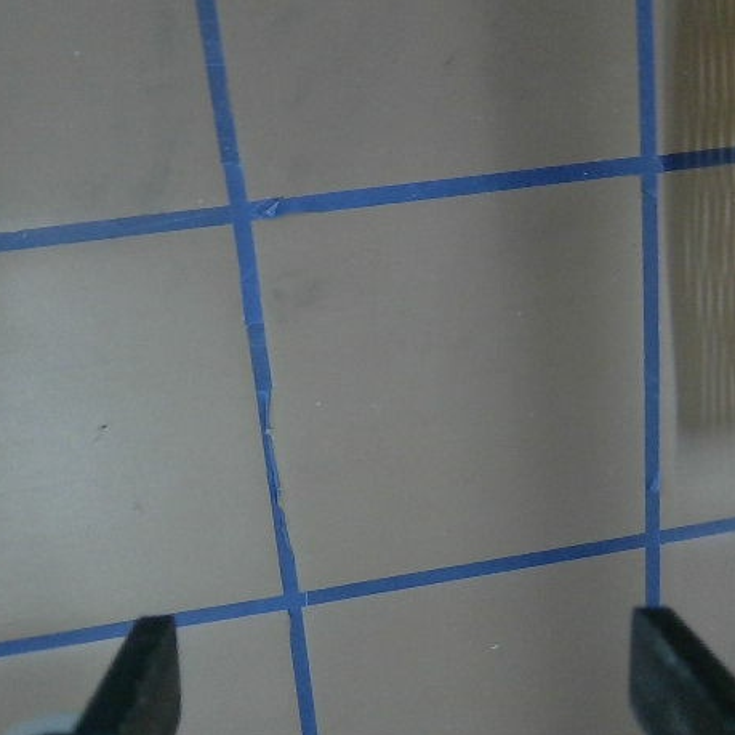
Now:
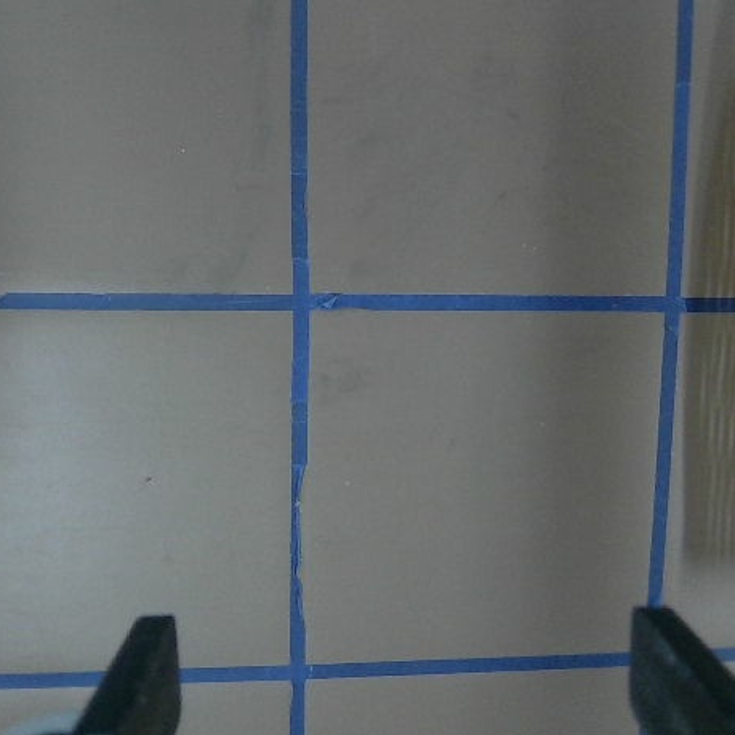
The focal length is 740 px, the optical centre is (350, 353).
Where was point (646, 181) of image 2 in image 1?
[608, 27]
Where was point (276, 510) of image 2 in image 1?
[246, 440]
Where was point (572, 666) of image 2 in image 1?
[574, 557]
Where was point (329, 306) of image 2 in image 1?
[271, 214]
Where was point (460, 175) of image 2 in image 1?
[399, 44]
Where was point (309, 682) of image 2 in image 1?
[306, 609]
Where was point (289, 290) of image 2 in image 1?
[224, 201]
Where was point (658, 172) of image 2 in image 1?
[621, 14]
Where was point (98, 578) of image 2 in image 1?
[68, 536]
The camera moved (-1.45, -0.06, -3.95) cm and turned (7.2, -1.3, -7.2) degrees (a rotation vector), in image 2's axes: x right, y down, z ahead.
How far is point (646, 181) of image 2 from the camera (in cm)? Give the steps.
Same point in image 1: (608, 27)
Lens distortion: small
With the camera's turn undone = (608, 27) rotated by (-7.2, 1.3, 7.2) degrees = (647, 164)
Parallax in y = 164 - 181 = -17 px
Pixels from centre = 164 - 353 = -189 px
Depth = (focal length * move down - pixels from centre * move ahead) / parallax = (740 * (-0.06) - (-189) * (-3.95)) / (-17) = (-44.4 - 746.55) / (-17) = -790.95 / (-17) = 46.5 cm
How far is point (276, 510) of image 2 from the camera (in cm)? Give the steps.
Same point in image 1: (246, 440)
Lens distortion: small
With the camera's turn undone = (246, 440) rotated by (-7.2, 1.3, 7.2) degrees = (245, 522)
Parallax in x = 245 - 276 = -31 px
Pixels from centre = 245 - 350 = -105 px
Depth = (focal length * move right - pixels from centre * move ahead) / parallax = (740 * (-1.45) - (-105) * (-3.95)) / (-31) = (-1073 - 414.75) / (-31) = -1487.75 / (-31) = 48.0 cm
